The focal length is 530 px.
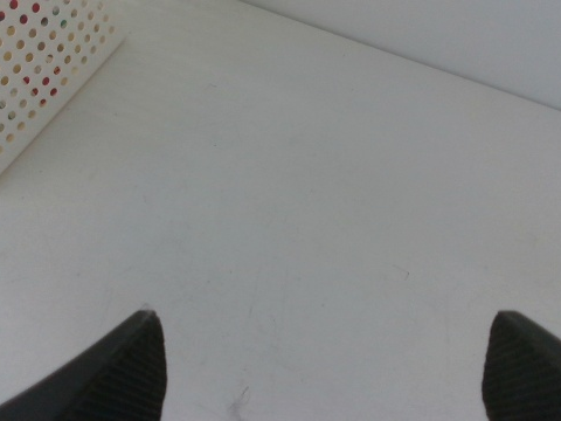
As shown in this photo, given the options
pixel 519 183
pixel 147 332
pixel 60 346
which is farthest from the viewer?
pixel 519 183

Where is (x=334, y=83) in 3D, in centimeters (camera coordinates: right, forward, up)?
(5.7, 54.9, 13.2)

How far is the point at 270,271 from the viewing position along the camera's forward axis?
447mm

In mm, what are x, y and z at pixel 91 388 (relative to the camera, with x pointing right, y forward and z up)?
(-30, 85, -28)

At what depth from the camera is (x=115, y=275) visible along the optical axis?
1.505 ft

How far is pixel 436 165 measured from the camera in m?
0.494

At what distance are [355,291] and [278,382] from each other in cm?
9.7

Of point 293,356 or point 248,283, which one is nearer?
point 293,356

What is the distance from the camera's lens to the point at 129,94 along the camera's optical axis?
55.0cm

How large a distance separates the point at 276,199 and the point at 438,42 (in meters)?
0.230

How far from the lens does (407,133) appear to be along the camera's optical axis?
0.515 metres

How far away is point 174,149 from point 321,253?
177 millimetres

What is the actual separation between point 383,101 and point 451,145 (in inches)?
3.30

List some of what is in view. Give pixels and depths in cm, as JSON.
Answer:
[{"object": "dustbin", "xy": [16, 64], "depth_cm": 47.9}]

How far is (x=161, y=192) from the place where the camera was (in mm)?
493

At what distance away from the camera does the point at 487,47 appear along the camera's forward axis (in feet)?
1.620

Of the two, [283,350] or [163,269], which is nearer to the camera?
[283,350]

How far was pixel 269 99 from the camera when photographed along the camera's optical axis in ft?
1.765
